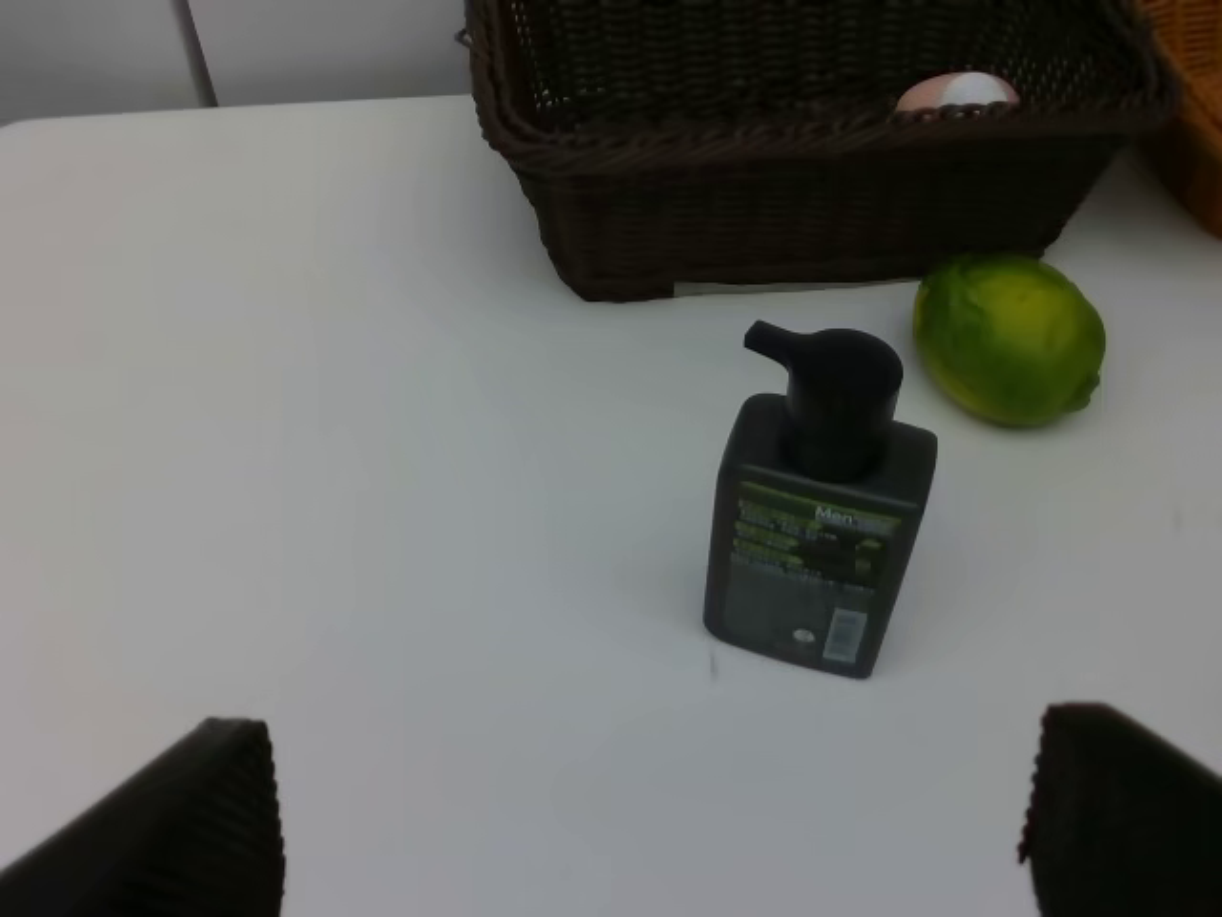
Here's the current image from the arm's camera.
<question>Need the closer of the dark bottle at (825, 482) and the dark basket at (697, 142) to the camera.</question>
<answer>Pretty sure it's the dark bottle.</answer>
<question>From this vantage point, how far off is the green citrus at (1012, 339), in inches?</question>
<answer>The green citrus at (1012, 339) sits about 18.1 inches away.</answer>
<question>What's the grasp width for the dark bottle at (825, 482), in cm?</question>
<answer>Just about 6.1 centimeters.</answer>
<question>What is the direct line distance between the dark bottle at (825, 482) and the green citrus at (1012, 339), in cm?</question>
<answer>I get 15.7 centimeters.</answer>
